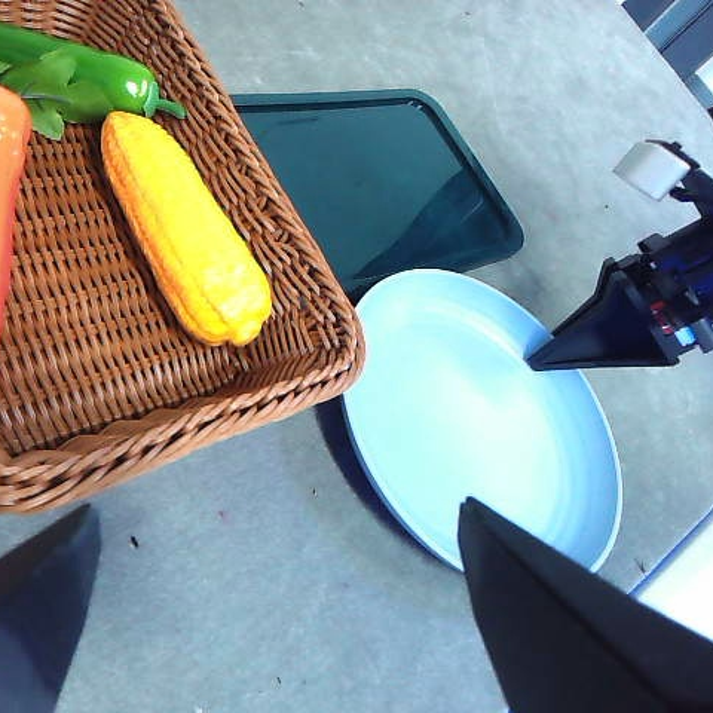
**If the green pepper @ (49,61) is handed over to where the corn @ (184,232) sits, which way does it travel in the image, left or right?**
right

**If you traced a finger across the picture starting from its right side, would it hit the green pepper @ (49,61) after the corn @ (184,232)?**
yes

**If only the right half of the picture were blacked out, would the wicker basket @ (137,401) be mostly blacked out too?**
no

**A card covers exactly one half of the image, right or left. Which half must it be if the part of the wicker basket @ (137,401) is showing?**
right

